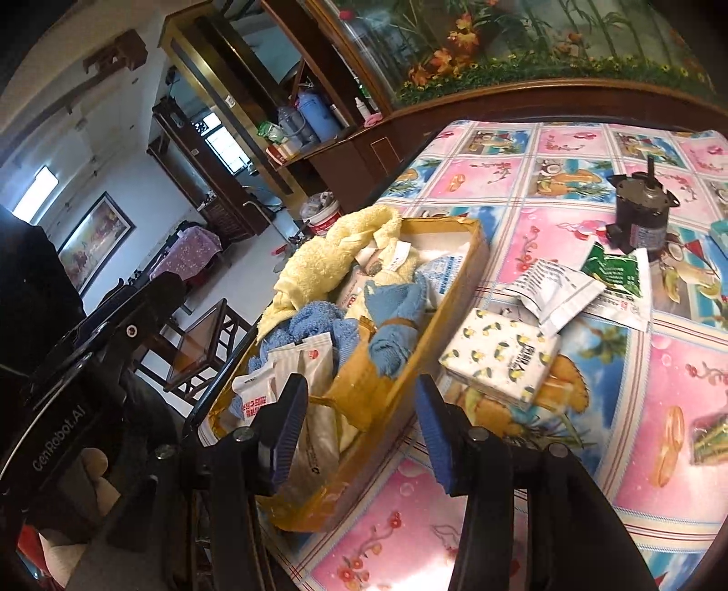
the blue towel near (396, 314) z distance from camera (millimetres): 189
which farther the lemon-print tissue pack near (501, 357) or the yellow towel near (319, 259): yellow towel
distance camera to the shallow cardboard box near (473, 248) (millimetres): 219
depth reading for the surface at (161, 343) (millimetres): 1183
nearer to lens (the surface at (385, 95) / the surface at (253, 272)): surface at (385, 95)
